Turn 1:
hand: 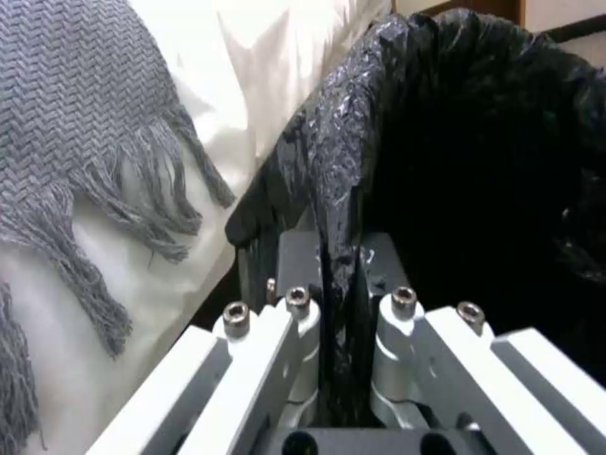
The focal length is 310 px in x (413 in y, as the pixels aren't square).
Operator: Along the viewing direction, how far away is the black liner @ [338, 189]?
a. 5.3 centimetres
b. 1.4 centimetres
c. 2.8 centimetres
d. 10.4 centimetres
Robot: d
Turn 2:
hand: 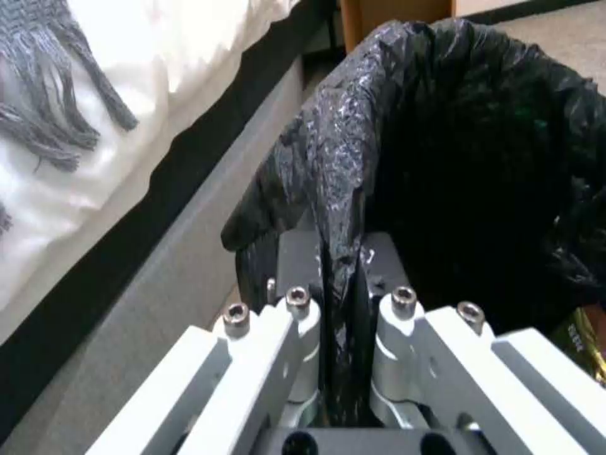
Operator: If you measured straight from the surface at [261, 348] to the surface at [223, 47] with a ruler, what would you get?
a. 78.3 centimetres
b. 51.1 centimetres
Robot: b
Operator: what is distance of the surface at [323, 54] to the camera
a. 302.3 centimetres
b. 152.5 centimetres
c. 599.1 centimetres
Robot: b
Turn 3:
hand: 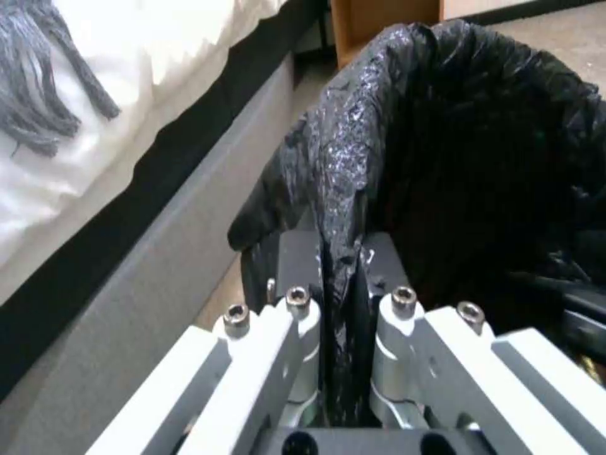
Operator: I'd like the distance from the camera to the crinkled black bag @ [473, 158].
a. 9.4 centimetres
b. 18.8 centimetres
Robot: b
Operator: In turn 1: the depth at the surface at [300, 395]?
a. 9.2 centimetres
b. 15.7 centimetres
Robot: a
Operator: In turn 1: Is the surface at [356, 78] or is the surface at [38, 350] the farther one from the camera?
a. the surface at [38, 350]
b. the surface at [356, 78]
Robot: a
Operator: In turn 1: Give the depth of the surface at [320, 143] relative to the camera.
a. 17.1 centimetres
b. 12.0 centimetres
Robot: b
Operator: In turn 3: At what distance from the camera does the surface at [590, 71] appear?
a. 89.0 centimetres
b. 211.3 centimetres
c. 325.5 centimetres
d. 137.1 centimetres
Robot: a
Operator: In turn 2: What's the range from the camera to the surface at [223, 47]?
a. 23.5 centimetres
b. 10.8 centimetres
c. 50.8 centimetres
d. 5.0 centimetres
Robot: c
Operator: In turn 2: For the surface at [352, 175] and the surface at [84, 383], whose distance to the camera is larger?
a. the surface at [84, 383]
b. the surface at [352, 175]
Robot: a
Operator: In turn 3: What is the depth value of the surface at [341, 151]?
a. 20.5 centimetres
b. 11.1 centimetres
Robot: b
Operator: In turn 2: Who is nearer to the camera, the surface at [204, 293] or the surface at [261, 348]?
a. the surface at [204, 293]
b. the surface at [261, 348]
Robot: b
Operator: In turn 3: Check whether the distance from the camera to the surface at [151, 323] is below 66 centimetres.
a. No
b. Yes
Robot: b
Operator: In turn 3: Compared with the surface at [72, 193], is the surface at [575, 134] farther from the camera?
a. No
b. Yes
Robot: a
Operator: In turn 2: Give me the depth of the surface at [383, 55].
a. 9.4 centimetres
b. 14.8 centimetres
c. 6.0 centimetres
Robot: b
